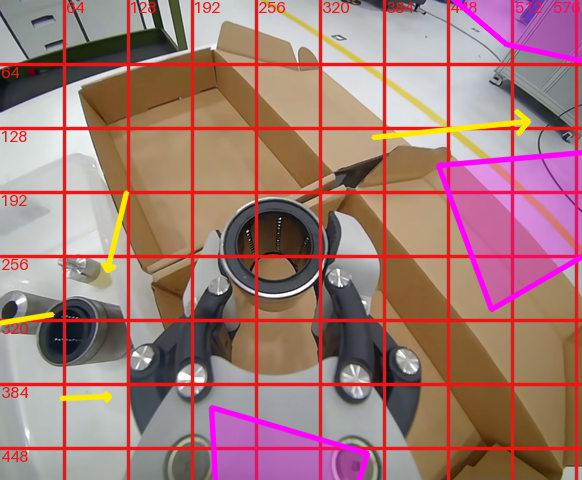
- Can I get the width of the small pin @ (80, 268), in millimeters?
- 26 mm.
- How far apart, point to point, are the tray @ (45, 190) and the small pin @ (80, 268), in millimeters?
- 86 mm.
